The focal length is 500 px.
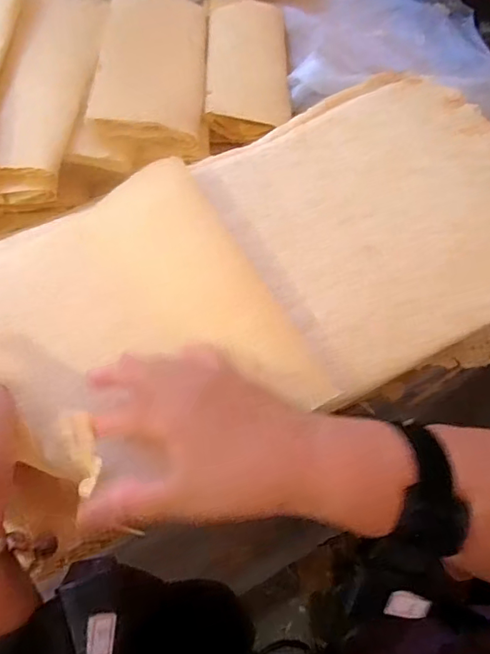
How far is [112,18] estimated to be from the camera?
57.8cm

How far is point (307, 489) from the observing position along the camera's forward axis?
27.4 centimetres

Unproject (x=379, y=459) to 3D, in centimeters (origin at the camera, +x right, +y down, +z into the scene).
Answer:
(7.4, 7.3, 27.2)

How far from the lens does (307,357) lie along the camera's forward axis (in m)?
0.38

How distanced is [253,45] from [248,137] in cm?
15.2

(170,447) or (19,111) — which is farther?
(19,111)

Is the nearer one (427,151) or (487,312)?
(487,312)

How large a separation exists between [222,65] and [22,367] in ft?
1.41

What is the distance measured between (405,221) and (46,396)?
341mm

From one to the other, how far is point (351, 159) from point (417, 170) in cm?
6.5

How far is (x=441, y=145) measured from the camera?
48.8 centimetres

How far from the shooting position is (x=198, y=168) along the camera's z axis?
485mm

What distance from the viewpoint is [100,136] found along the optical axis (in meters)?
0.50

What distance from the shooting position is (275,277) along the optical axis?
43.5cm

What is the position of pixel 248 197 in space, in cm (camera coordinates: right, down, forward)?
(0.3, -12.3, 47.3)

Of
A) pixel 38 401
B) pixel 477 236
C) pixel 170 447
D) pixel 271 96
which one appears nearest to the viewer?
pixel 170 447

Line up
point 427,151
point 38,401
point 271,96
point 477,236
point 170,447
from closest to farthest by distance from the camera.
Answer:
point 170,447 < point 38,401 < point 477,236 < point 427,151 < point 271,96

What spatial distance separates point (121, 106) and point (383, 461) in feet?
1.44

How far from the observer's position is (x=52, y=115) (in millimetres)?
519

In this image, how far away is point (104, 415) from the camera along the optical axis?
0.30 meters

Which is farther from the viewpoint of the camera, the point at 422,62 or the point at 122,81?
the point at 422,62

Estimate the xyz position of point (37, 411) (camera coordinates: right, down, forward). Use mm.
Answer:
(-155, 63, 377)

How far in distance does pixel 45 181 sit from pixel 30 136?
0.06m
